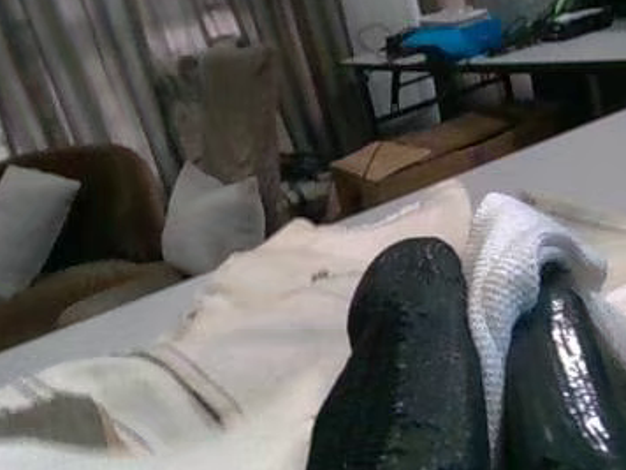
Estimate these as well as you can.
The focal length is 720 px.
how far apart the point at x=458, y=345 and the point at x=579, y=264
Give it in cm. Number only.
=> 2.6
Can you measure the point at x=491, y=386 to the point at x=565, y=271 in cm? Number only.
=> 2.0
In this picture, how far from the camera is the point at x=565, y=271 in cm? Number only.
=> 8.0
Does the point at x=531, y=310 sit beyond the 10 centimeters mark from the camera? (yes/no)
=> No
At what distance from the camera does the point at x=431, y=243 appear in cm? Number only.
=> 8.3
I need to know: is the point at x=491, y=386 over 4.1 centimeters from the camera? (yes/no)
=> Yes
The point at x=554, y=319 is how far from the camera in cm? Number only.
=> 7.0
